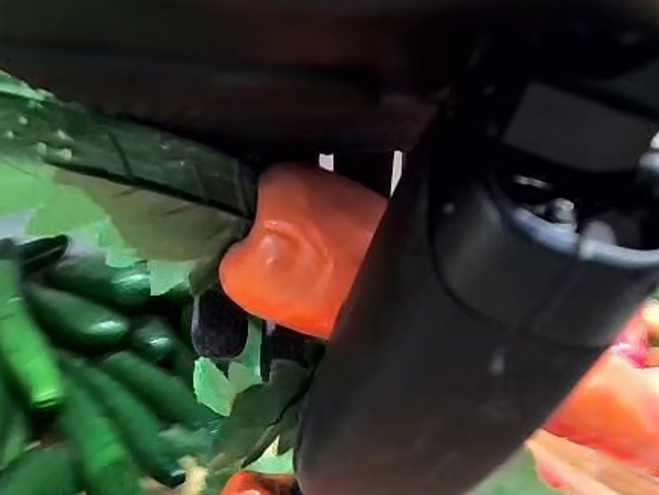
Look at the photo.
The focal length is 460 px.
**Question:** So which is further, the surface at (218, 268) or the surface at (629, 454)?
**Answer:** the surface at (629, 454)

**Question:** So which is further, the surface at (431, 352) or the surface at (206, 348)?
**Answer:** the surface at (206, 348)

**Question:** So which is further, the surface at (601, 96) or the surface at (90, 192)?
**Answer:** the surface at (90, 192)

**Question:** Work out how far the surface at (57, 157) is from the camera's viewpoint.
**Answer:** 0.081 m

